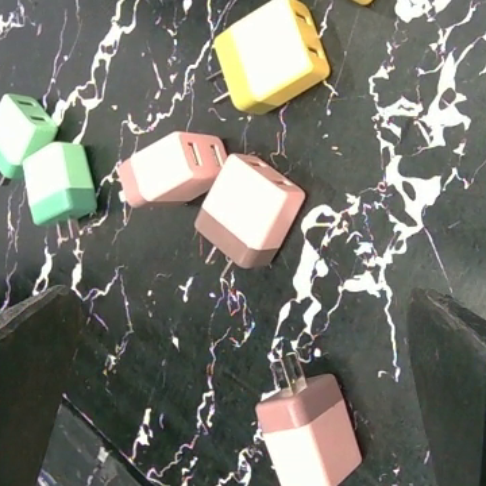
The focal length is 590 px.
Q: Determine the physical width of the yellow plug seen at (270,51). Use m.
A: 0.049 metres
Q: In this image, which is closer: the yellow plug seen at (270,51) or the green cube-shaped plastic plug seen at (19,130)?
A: the yellow plug
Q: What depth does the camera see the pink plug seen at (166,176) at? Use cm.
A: 29.6 centimetres
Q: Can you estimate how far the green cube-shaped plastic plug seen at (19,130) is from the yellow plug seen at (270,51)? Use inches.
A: 8.1 inches
